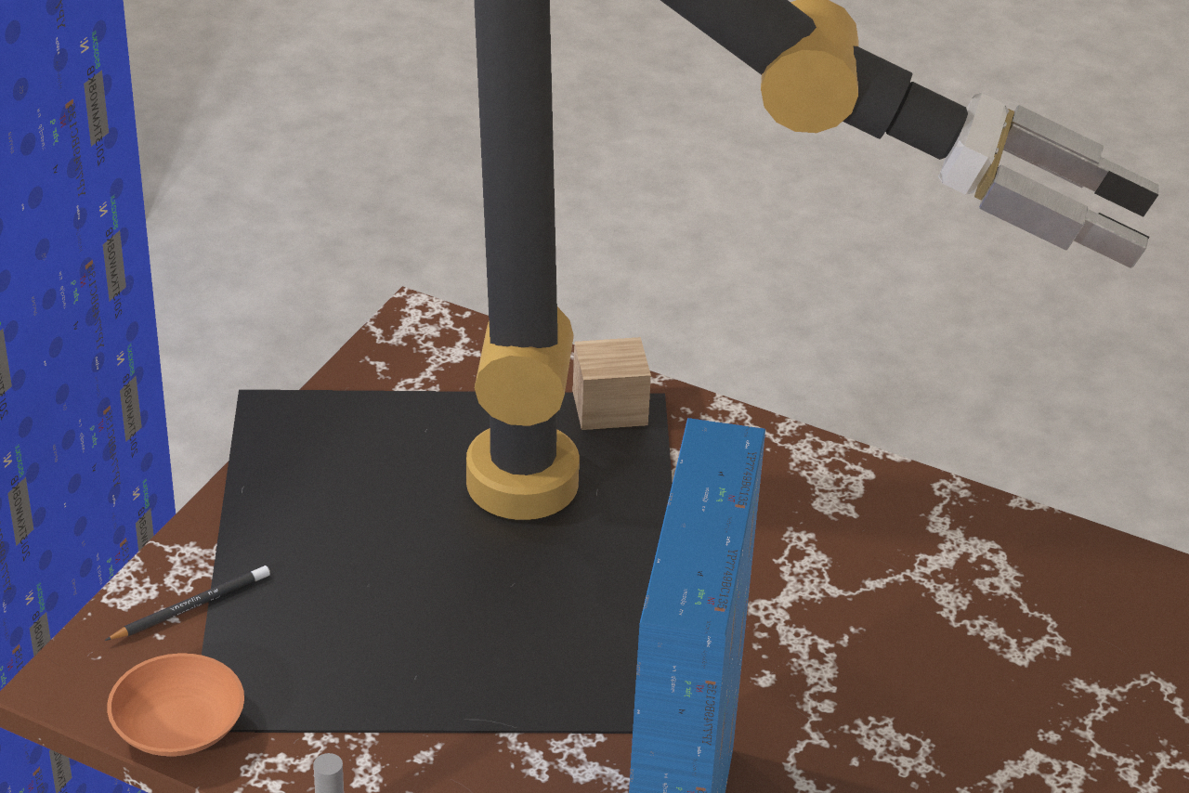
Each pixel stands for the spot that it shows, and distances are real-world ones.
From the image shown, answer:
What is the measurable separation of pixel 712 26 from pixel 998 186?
235 millimetres

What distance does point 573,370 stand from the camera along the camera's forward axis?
6.758 feet

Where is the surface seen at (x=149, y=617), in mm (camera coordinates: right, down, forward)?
(-341, 169, 1830)

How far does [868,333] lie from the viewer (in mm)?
3644

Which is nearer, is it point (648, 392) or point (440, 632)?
point (440, 632)

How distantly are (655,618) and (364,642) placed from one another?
462 mm

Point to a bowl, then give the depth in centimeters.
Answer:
(176, 704), 176.6 centimeters

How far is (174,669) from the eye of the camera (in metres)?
1.777

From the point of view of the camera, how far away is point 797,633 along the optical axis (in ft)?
6.088

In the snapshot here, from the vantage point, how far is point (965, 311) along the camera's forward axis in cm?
369.7

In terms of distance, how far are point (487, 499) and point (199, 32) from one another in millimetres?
2523

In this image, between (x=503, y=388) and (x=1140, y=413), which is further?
(x=1140, y=413)

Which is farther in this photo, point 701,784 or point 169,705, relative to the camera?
point 169,705

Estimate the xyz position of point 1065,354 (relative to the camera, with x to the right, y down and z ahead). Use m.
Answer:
(0.714, -0.064, 3.621)

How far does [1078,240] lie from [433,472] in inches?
22.58

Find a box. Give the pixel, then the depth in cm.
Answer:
(697, 614), 142.6 cm

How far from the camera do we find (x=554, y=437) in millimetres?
1932

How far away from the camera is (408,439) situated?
2017mm

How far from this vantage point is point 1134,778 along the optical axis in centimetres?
175.0
